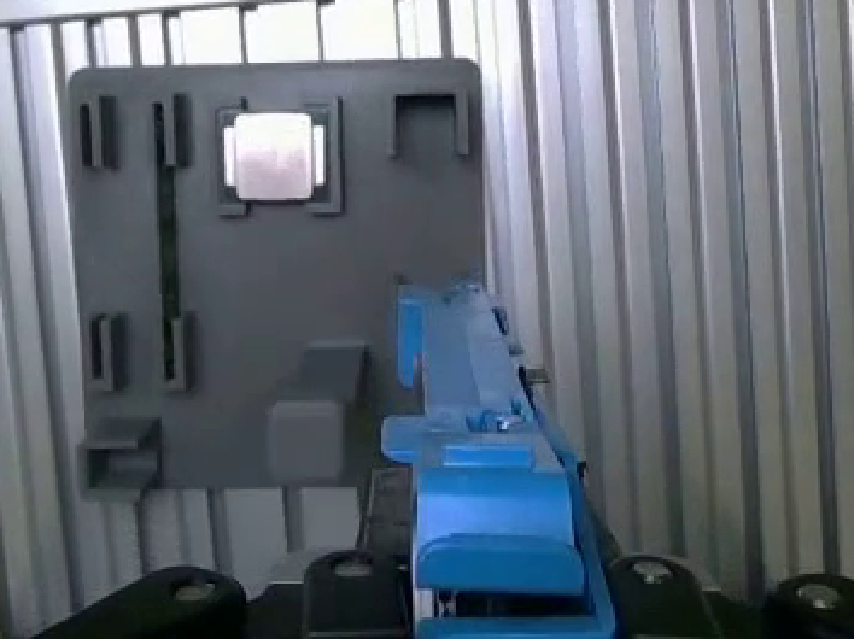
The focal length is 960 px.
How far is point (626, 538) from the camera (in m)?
0.487
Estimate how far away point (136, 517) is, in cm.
48.9
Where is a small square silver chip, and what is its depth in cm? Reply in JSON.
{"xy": [281, 155], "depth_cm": 45.9}
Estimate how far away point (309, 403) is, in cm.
34.8
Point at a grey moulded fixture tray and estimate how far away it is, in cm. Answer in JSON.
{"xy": [276, 317], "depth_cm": 47.6}
